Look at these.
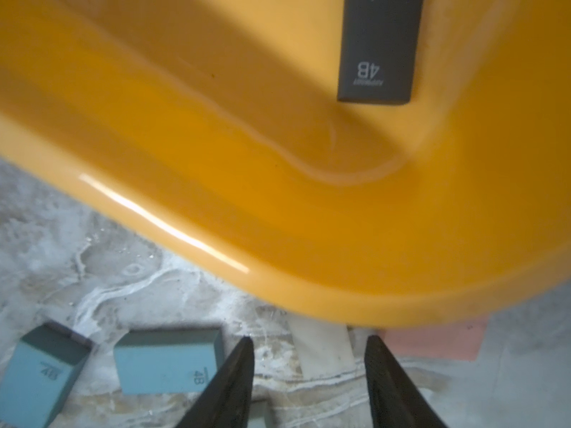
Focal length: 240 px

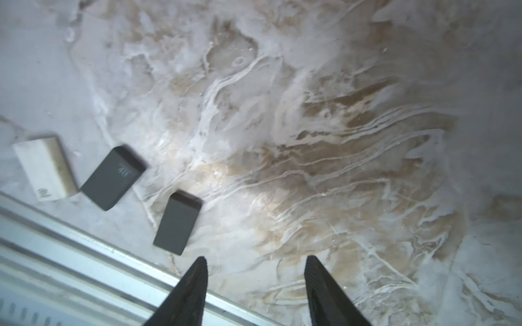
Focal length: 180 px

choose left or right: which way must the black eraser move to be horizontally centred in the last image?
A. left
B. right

B. right

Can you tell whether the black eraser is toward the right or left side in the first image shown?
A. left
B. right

B. right

